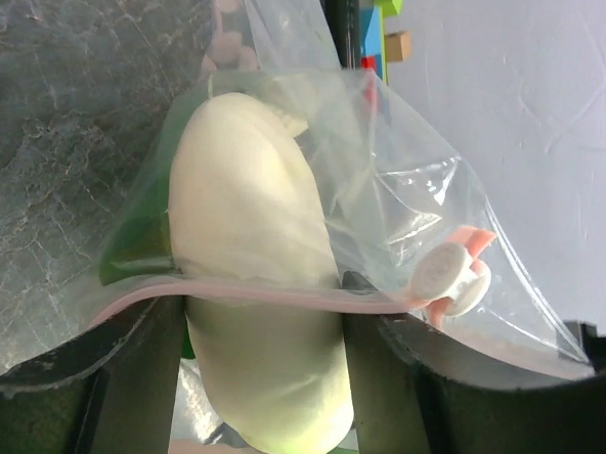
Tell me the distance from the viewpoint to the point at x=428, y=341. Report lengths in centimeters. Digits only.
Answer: 9.0
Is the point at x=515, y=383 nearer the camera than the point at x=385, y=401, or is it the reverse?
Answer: point at x=515, y=383
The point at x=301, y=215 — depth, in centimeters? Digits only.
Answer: 12.6
